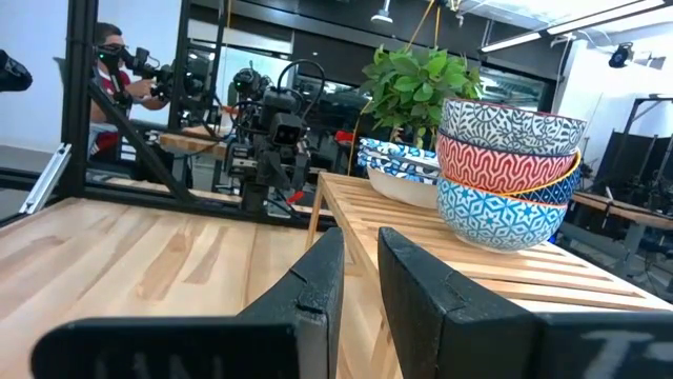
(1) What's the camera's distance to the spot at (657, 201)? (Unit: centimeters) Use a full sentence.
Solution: The depth of the spot at (657, 201) is 362.4 centimeters.
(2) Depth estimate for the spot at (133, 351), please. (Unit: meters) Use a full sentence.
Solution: The camera is separated from the spot at (133, 351) by 0.034 meters.
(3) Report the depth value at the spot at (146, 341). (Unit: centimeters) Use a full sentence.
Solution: The z-distance from the camera to the spot at (146, 341) is 3.4 centimeters.
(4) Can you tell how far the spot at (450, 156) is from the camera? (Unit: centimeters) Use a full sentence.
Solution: Relative to the camera, the spot at (450, 156) sits at a depth of 30.3 centimeters.
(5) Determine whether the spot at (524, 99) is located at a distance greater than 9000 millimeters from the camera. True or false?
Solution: false
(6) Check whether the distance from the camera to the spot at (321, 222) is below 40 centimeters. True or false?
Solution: false
